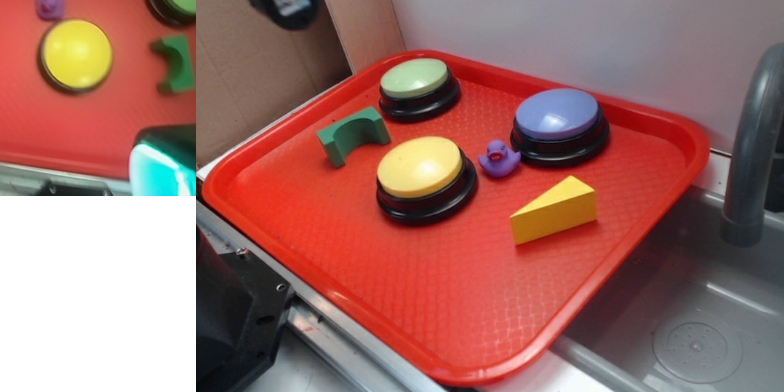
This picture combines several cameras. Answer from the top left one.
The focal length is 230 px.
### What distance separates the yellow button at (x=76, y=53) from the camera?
The distance between the lens and the yellow button at (x=76, y=53) is 24.0 cm.

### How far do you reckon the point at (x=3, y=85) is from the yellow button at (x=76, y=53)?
A straight line from the point at (x=3, y=85) to the yellow button at (x=76, y=53) would be 9.2 cm long.

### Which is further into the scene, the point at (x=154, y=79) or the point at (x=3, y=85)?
When the point at (x=154, y=79) and the point at (x=3, y=85) are compared by camera distance, the farther is the point at (x=154, y=79).

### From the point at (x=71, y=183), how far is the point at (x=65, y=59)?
Taking depth into account, the point at (x=71, y=183) and the point at (x=65, y=59) are 13.9 cm apart.

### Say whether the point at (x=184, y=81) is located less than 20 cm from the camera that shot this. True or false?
False.

